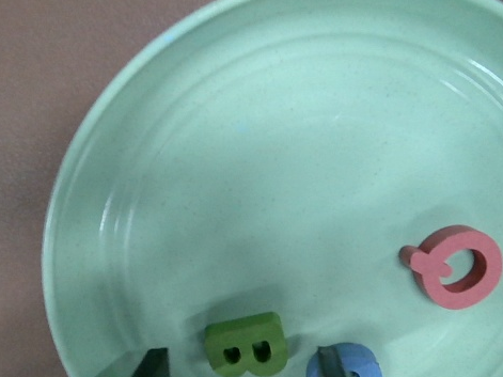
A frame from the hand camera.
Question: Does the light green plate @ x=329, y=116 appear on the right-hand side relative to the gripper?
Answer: yes

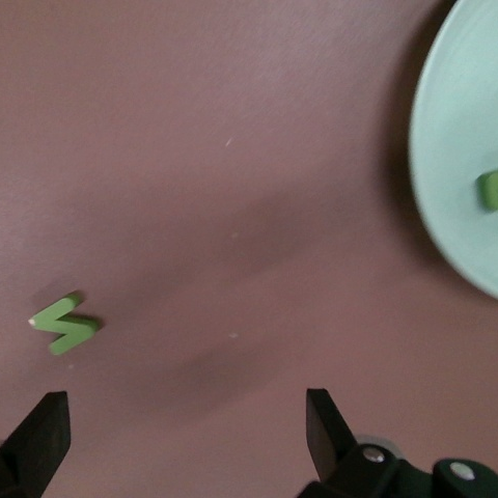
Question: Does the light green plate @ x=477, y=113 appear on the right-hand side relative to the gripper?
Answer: yes

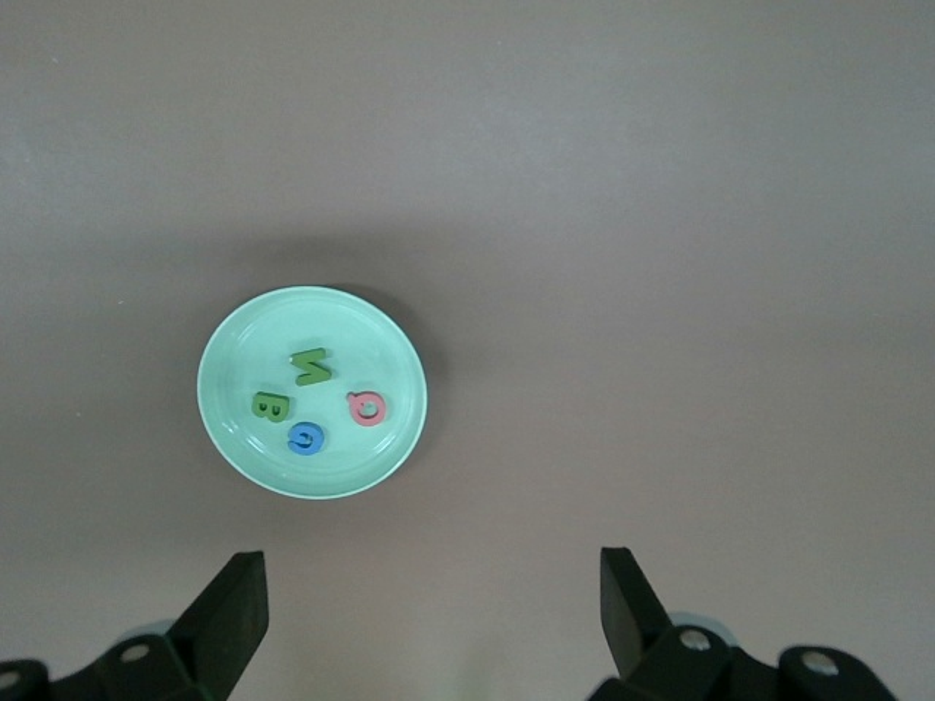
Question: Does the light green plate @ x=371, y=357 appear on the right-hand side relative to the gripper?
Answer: no

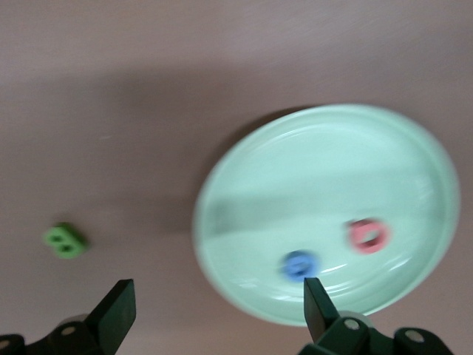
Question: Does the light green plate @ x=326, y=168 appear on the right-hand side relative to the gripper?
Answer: yes

